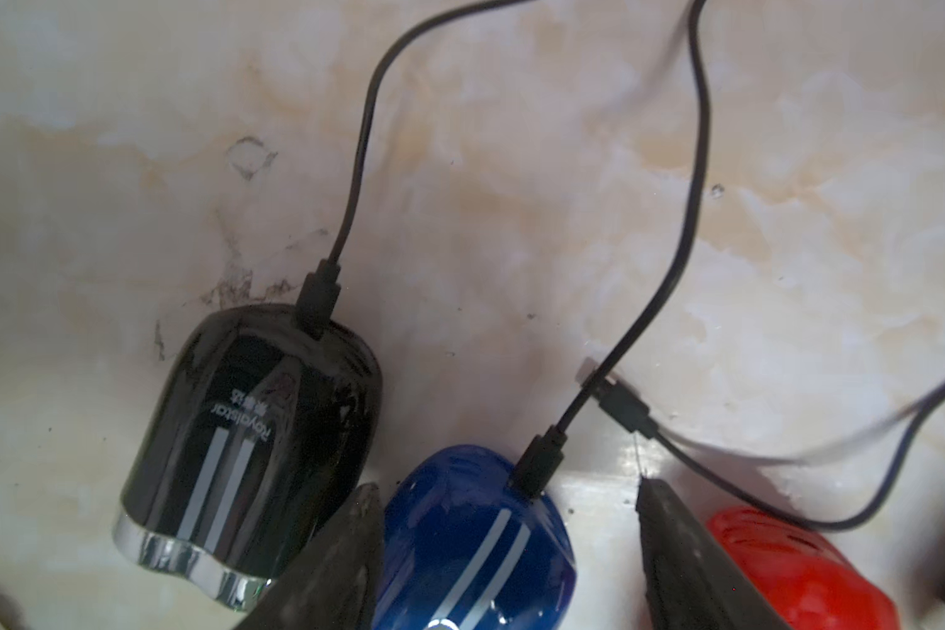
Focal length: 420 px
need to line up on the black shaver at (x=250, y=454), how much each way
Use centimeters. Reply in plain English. The move is 6.1 cm to the left and 0.6 cm up.
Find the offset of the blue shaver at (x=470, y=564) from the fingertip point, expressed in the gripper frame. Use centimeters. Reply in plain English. Go 0.8 cm to the left, 1.5 cm down and 0.2 cm back.
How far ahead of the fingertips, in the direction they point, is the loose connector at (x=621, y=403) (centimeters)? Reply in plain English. I'd say 3.4 cm.
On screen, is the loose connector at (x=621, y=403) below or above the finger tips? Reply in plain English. The loose connector at (x=621, y=403) appears above the finger tips in the photo.
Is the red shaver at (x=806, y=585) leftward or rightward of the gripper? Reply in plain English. Easy: right.
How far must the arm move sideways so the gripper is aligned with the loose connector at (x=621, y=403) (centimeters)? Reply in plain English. From here, 3.5 cm to the right.
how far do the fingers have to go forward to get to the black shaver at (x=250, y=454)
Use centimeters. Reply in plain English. Approximately 1.0 cm.
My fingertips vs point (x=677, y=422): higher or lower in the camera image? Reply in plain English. The fingertips are lower in the camera image.
